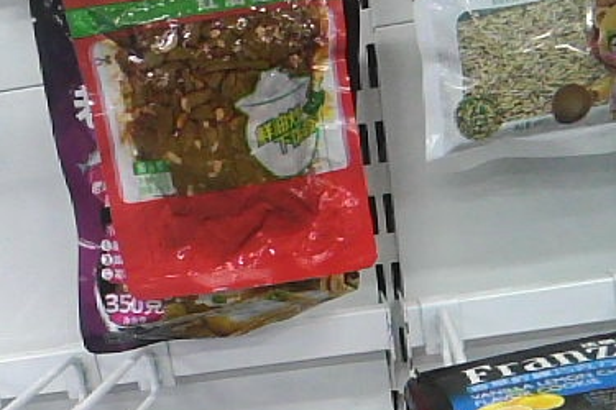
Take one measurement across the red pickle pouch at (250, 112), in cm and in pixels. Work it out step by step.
True size ~ 14.0 cm
Edges: (98, 132), (350, 100)
Size in the image = sqrt((350 - 98)**2 + (132 - 100)**2) = 254 px
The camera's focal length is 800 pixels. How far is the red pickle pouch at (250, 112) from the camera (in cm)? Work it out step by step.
Depth = focal length * true size / size in the image = 800 * 14.0 / 254 = 44.1 cm
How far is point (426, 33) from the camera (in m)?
0.462
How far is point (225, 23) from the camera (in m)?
0.425
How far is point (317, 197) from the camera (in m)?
0.452
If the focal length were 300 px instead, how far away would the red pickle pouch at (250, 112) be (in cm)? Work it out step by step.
Depth = focal length * true size / size in the image = 300 * 14.0 / 254 = 16.5 cm
